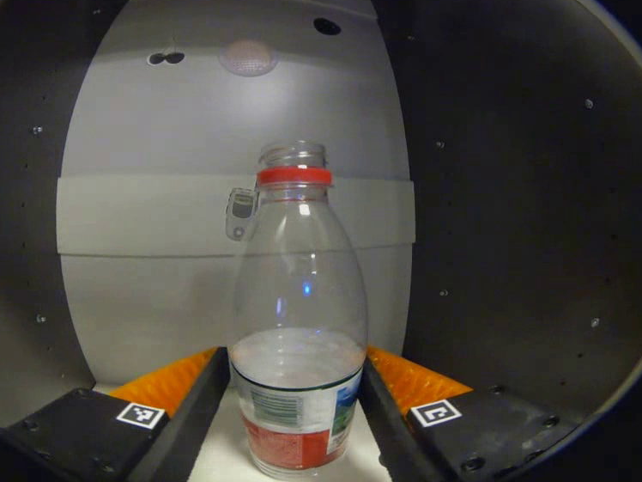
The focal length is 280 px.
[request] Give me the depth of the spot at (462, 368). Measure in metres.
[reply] 0.224
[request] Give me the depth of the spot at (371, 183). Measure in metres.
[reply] 0.269
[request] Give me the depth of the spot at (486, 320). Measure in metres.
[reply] 0.205
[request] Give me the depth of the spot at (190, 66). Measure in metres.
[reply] 0.197
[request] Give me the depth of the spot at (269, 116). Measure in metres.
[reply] 0.231
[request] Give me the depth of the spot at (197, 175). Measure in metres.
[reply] 0.209
